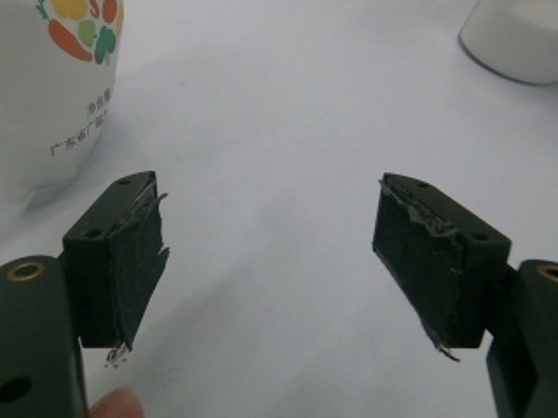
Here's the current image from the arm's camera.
Input: How far back from the lens is the jar @ (541, 40) (meters)? Format: JSON
Output: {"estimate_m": 0.251}
Input: Any idea how far the jar @ (541, 40) is from the pouch @ (32, 86) (meters)? Format: JSON
Output: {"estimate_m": 0.286}
Input: The pouch @ (32, 86) is further than the surface at (122, 185) by how much (meters)? Format: JSON
Output: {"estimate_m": 0.026}
Input: What's nearer the camera in this picture, the surface at (436, 286) or the surface at (18, 232)? Format: JSON
Output: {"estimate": "surface at (436, 286)"}
Input: When you look at this picture and think about how far things are from the camera, which would you say is nearer, the surface at (480, 288) or the surface at (400, 242)? Format: JSON
Output: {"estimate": "surface at (480, 288)"}
Input: depth of the surface at (309, 333)
[meters] Format: JSON
Output: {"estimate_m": 0.140}
Input: What's the depth to the surface at (100, 39) (meters)? Format: JSON
Output: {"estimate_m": 0.136}
